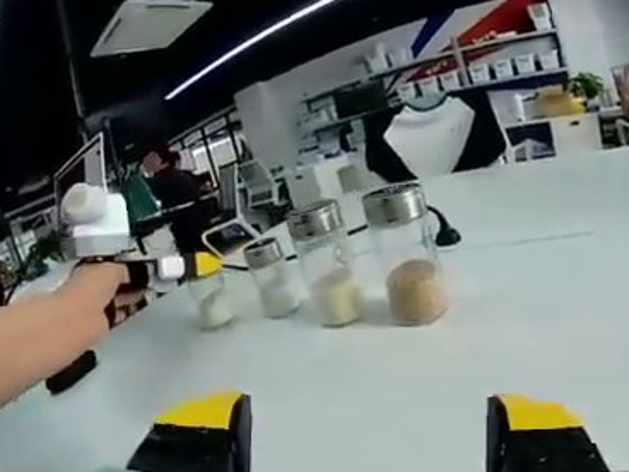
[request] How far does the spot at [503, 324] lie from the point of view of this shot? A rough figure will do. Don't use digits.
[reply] one foot
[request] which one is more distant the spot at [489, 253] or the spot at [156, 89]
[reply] the spot at [156, 89]
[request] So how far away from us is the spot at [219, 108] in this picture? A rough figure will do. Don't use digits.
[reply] twenty feet
